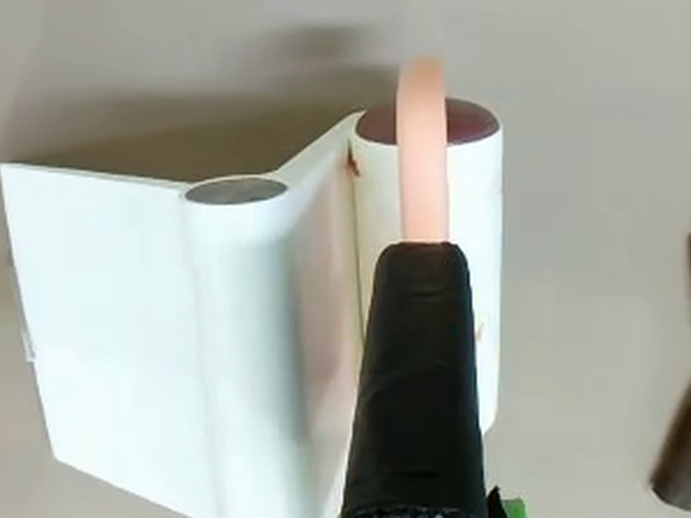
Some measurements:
nearest to cam (the spot at (597,224)|the spot at (185,224)): The spot at (185,224)
nearer of the spot at (259,300) and the spot at (484,141): The spot at (259,300)
viewer distance to the spot at (169,157): 25.7 cm
the spot at (362,505) depth value: 10.0 cm
the spot at (641,279) depth value: 34.7 cm
dist the spot at (597,224) to the spot at (484,141): 13.6 cm
